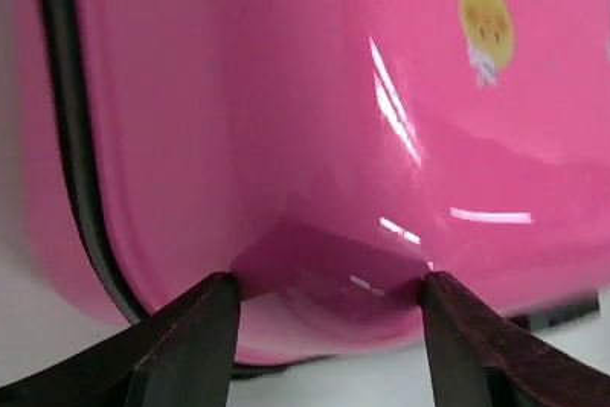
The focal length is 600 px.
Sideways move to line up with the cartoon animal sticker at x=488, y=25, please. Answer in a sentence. Seen from the wrist camera, the cartoon animal sticker at x=488, y=25 is offset from the fingertips by 4.4 cm to the right.
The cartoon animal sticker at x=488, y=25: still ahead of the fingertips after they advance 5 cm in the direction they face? Yes.
